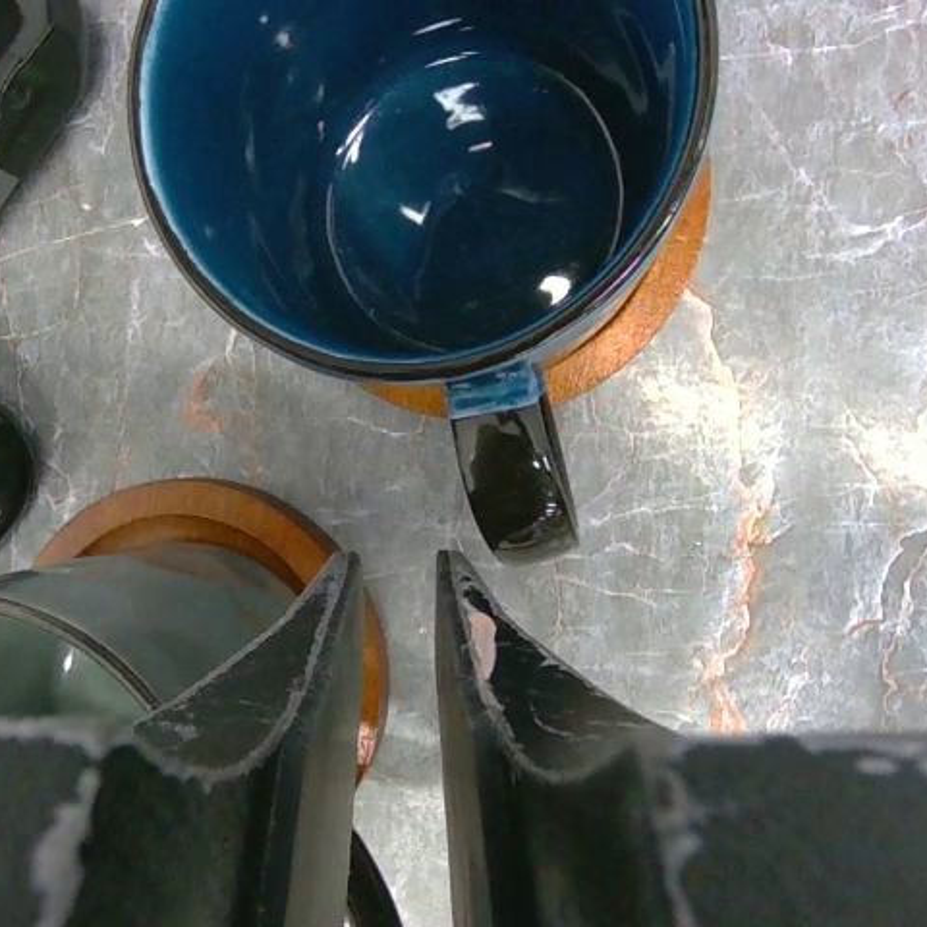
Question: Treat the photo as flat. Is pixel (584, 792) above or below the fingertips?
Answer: below

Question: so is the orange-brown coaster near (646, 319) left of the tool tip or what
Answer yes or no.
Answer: no

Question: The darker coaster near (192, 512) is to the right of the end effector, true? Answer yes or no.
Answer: no

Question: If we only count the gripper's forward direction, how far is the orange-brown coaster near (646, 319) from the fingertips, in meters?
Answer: 0.073 meters

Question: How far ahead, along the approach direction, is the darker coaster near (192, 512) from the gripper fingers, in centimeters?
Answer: 5.2 centimeters

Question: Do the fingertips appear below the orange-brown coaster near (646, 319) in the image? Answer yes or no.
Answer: yes

